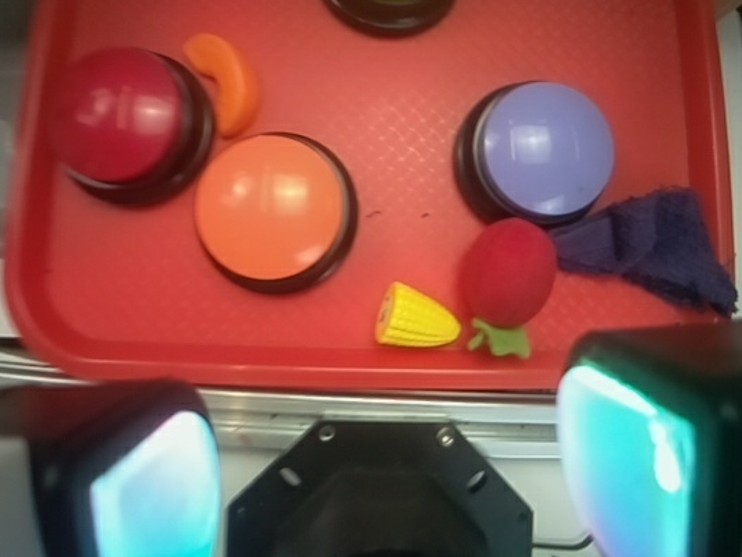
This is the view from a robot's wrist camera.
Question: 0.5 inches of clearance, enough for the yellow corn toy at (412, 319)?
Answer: nope

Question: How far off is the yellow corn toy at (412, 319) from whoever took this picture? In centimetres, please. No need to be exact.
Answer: 23

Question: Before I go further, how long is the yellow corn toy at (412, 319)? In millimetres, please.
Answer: 40

